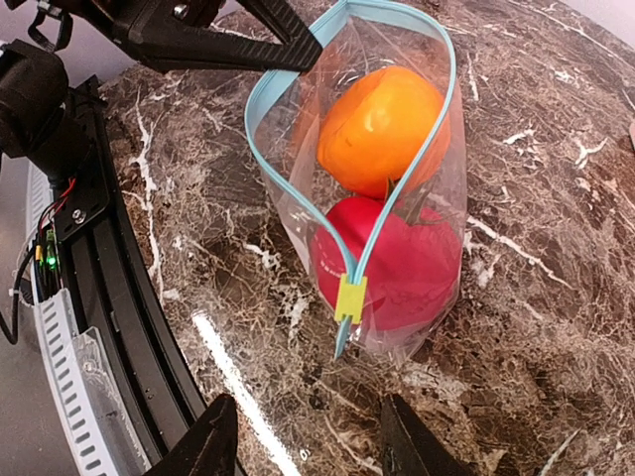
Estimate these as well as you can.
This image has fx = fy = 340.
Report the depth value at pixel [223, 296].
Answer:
Maybe 22.3 cm.
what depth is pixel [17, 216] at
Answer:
About 30.1 cm from the camera.
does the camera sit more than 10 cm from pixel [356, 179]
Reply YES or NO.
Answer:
YES.
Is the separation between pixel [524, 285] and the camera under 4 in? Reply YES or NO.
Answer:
NO.
